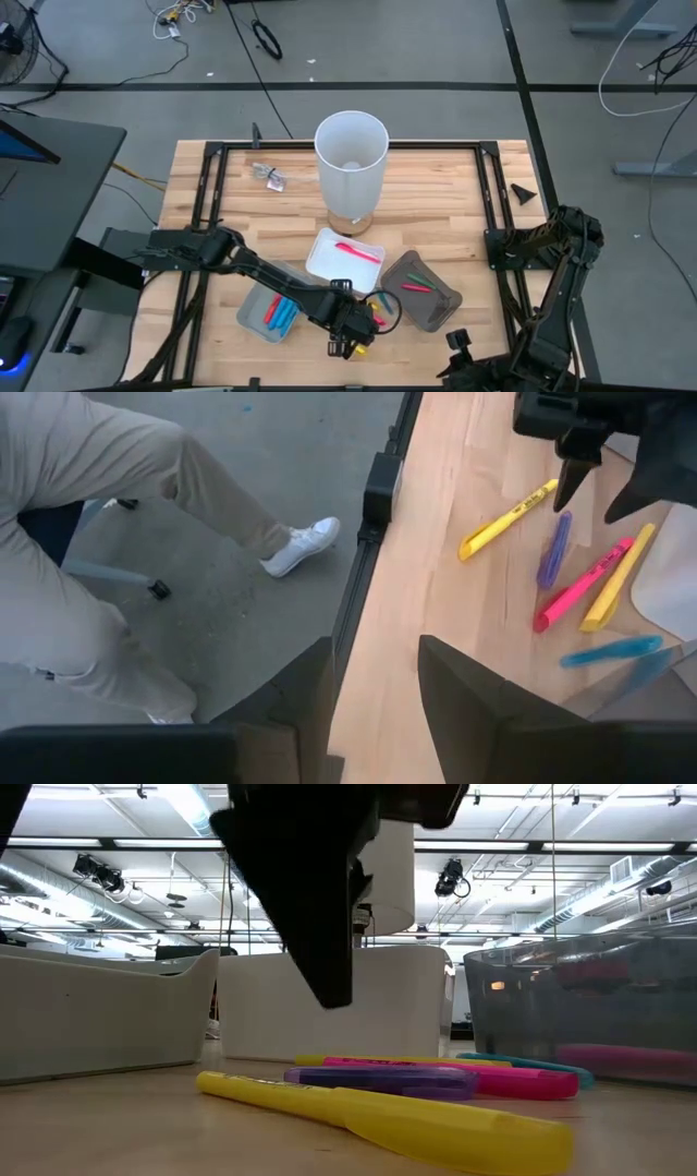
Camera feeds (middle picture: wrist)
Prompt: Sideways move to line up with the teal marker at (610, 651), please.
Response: Should be 21.8 centimeters to the right.

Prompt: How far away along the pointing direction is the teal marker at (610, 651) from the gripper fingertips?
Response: Roughly 16.8 centimeters.

